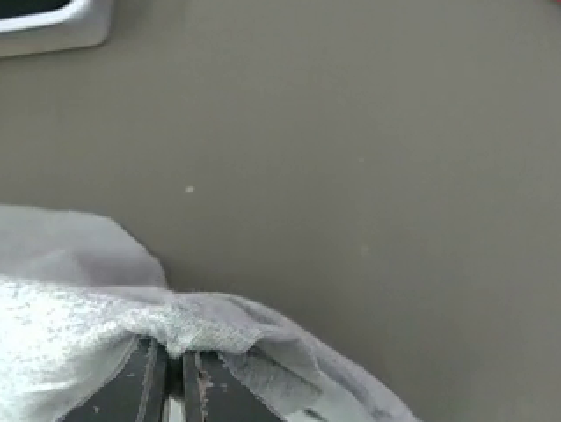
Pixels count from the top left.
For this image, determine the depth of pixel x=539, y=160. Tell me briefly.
60.6 cm, roughly.
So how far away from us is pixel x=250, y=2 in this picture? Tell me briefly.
I'd estimate 74.3 cm.
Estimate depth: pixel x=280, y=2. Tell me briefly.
Close to 73.2 cm.
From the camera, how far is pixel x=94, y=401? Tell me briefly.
Pixel x=94, y=401 sits about 9.3 cm away.
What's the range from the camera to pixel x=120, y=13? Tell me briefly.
The depth is 78.6 cm.
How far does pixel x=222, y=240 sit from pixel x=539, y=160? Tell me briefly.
Estimated: 28.2 cm.
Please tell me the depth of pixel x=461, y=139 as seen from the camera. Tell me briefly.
62.9 cm from the camera.
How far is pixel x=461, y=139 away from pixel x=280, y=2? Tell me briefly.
My estimate is 24.5 cm.
